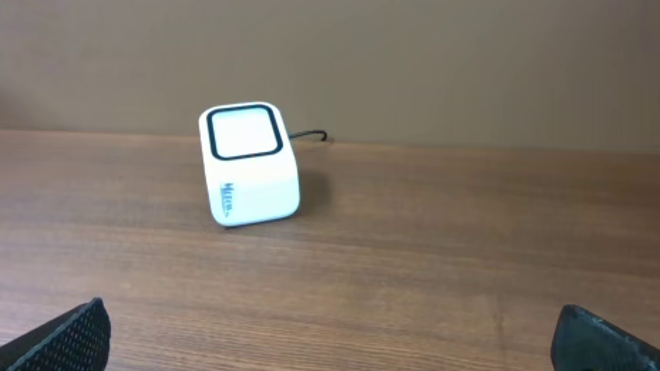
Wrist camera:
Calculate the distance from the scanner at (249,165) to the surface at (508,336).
about 26.8 cm

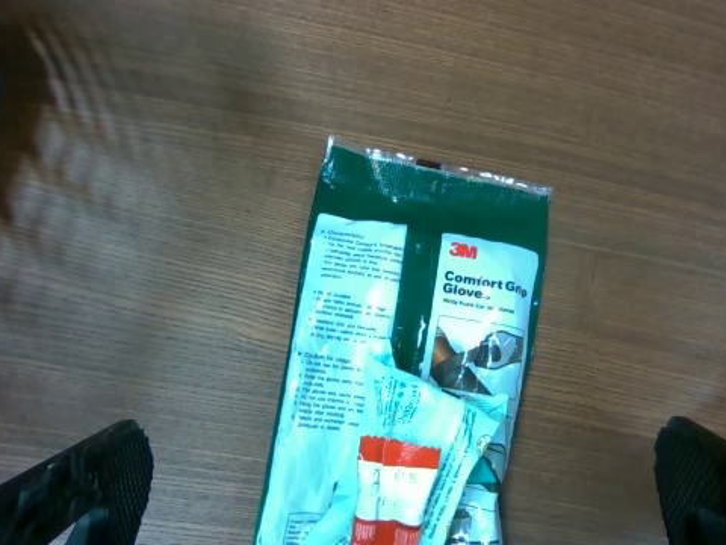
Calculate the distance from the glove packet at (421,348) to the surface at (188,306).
about 12.9 cm

